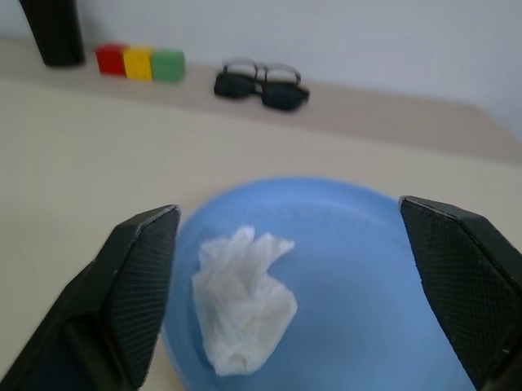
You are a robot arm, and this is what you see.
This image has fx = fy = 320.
* **the crumpled white tissue camera depth:** 186 millimeters.
* **the crumpled white tissue est. width:** 60 millimeters.
